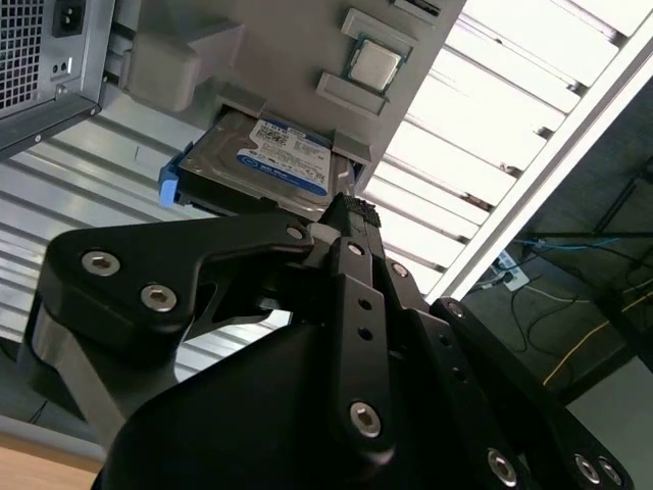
Find how much deeper the point at (607, 83) is than the point at (307, 217) in this image. Answer: By about 98 millimeters.
Find how much deeper the point at (651, 404) is than the point at (568, 473) in this image. Answer: By about 1357 millimeters.
Find how much deeper the point at (44, 235) is than the point at (514, 159) in this image. Answer: By about 65 millimeters.
Checking: how far is the point at (58, 155) from my camera right now? Answer: The camera is 374 millimeters from the point at (58, 155).
